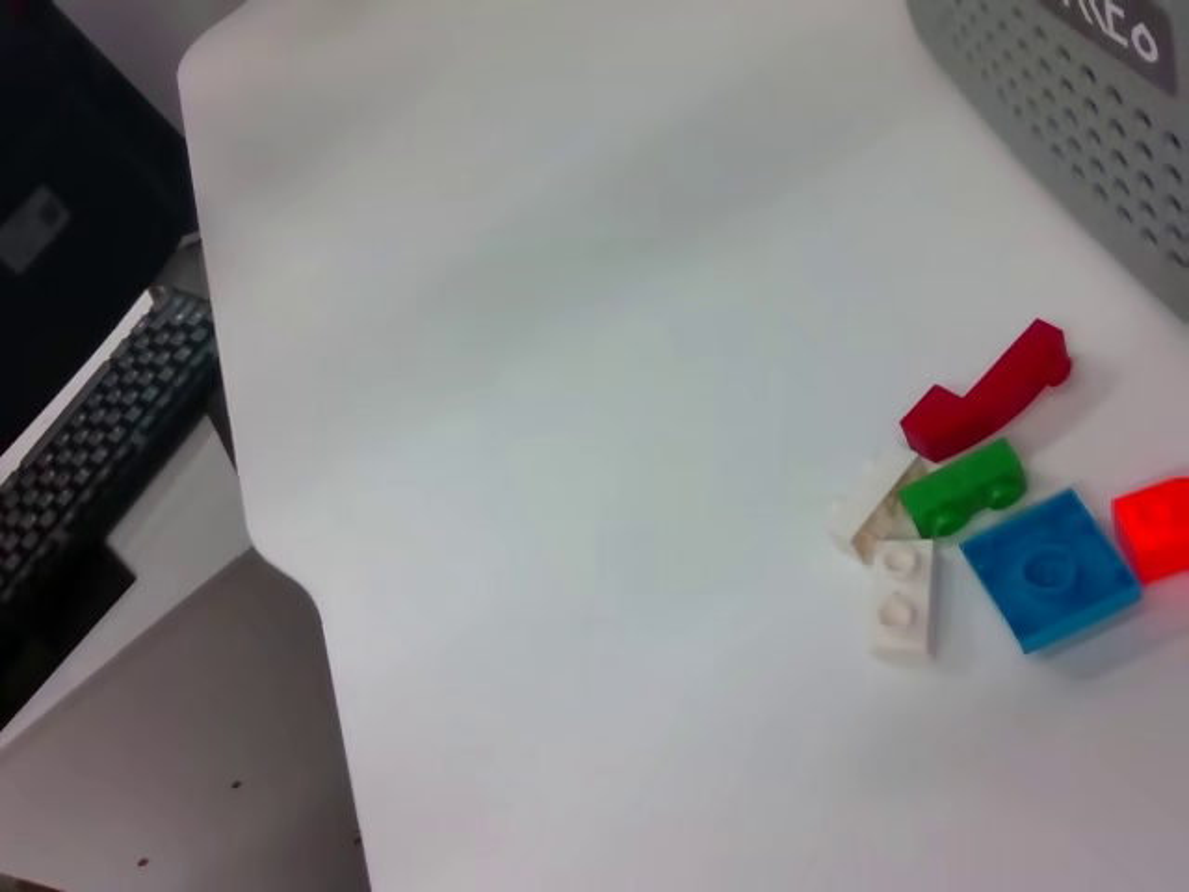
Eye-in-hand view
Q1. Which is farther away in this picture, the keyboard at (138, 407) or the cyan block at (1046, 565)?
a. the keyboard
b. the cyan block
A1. a

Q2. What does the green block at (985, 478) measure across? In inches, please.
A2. 0.6 in.

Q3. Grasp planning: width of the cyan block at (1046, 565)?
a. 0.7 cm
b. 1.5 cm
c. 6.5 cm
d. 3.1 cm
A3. d

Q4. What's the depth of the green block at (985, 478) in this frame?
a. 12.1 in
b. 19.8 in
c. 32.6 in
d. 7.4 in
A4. a

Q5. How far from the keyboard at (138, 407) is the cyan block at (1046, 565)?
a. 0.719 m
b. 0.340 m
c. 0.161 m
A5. a

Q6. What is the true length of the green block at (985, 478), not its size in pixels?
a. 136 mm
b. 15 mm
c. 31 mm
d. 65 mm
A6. c

